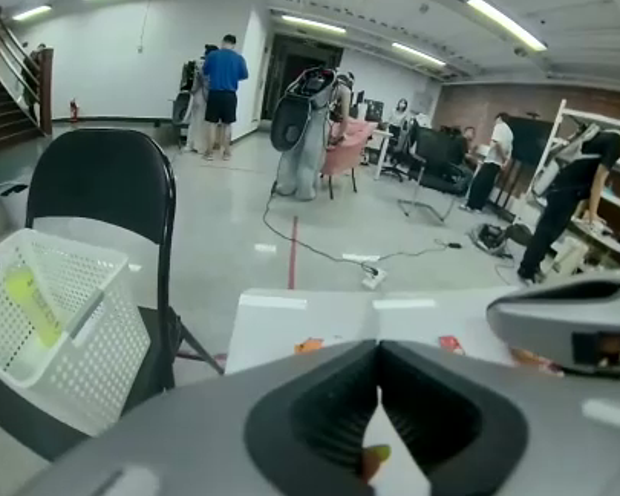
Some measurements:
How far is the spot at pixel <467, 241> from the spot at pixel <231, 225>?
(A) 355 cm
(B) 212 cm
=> B
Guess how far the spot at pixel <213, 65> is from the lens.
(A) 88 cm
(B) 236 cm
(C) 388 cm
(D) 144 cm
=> B
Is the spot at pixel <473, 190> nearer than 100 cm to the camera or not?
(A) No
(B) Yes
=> A
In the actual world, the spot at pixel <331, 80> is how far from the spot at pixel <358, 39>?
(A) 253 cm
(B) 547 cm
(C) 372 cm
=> C
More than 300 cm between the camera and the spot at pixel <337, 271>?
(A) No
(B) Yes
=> A
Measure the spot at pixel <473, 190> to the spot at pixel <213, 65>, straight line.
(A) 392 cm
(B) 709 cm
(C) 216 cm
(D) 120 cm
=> A
